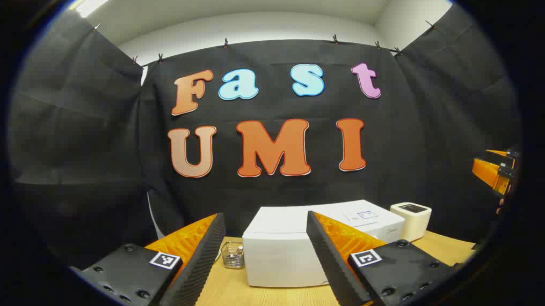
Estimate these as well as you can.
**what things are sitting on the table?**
a white box, a small clear glass-like item, a small white device

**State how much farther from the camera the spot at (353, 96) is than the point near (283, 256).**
52.1 cm

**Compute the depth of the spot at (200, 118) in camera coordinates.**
89.1 cm

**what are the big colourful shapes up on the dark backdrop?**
they're letters that spell out "fast umi".

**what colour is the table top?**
light yellowish wood

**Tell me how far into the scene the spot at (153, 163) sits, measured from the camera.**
88.3 cm

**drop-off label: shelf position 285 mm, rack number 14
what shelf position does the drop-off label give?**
285 mm

